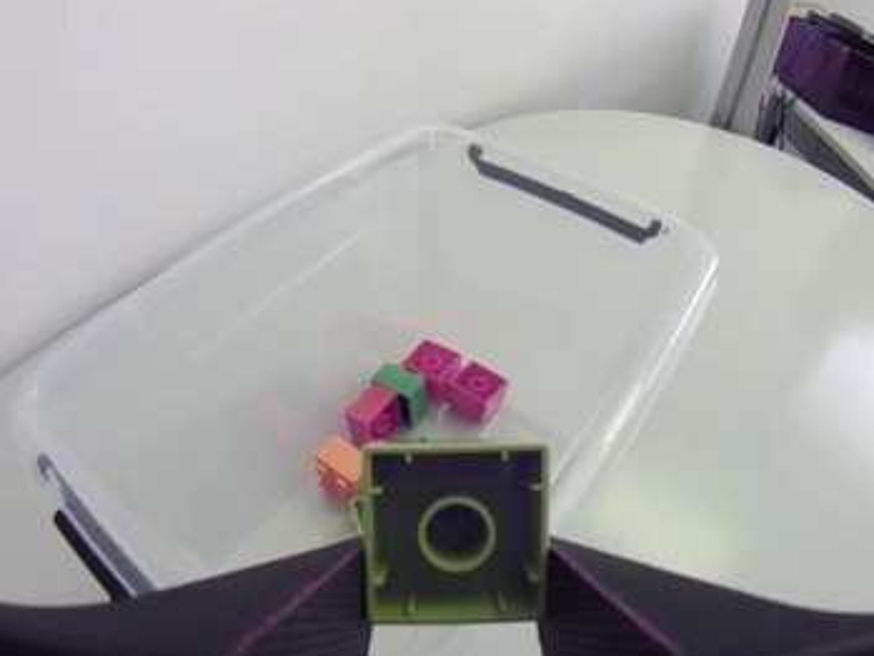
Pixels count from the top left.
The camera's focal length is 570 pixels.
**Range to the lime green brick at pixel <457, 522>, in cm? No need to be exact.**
Approximately 10 centimeters.

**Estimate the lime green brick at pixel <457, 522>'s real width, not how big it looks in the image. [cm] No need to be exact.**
Around 3 centimeters across.

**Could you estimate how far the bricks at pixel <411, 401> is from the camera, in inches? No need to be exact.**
The bricks at pixel <411, 401> sits about 14 inches away.

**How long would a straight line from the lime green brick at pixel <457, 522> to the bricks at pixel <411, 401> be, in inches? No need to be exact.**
Somewhere around 11 inches.

